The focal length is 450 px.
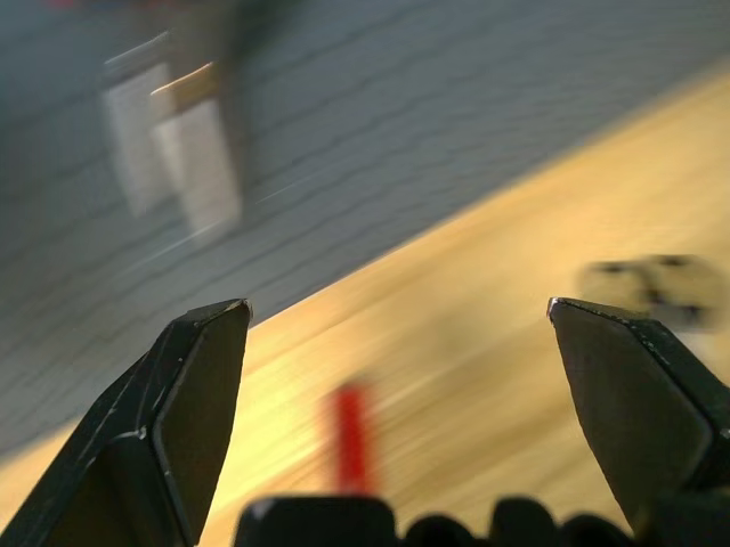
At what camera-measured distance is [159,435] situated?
2.41 inches

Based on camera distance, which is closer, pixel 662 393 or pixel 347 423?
pixel 662 393

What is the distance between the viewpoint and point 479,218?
1.094 ft

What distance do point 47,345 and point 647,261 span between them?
378mm

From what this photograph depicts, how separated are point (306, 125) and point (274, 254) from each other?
9.8 cm

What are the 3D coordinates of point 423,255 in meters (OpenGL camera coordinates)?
(0.043, 0.015, -0.327)

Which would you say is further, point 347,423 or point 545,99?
point 545,99

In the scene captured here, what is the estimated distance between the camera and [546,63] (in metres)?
0.319

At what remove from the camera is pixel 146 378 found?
6.7cm

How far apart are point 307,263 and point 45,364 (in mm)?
179

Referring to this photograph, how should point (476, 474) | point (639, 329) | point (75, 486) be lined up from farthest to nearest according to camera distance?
point (476, 474)
point (639, 329)
point (75, 486)

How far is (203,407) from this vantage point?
0.241 ft

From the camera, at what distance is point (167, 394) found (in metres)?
0.065

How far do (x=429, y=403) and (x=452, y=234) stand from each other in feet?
0.415

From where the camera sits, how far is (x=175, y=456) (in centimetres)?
6.5

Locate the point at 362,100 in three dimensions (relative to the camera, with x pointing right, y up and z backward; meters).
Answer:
(-0.001, 0.102, -0.260)

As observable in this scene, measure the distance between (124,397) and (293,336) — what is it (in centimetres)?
25.1

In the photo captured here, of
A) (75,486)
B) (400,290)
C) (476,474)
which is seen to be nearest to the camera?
(75,486)

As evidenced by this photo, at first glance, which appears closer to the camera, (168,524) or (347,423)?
(168,524)

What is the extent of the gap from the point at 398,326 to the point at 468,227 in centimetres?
9.2

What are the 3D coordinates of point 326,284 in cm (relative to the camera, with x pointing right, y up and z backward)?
(-2.8, -0.6, -33.0)

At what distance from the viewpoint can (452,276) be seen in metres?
0.313

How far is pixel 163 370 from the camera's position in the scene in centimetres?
6.9
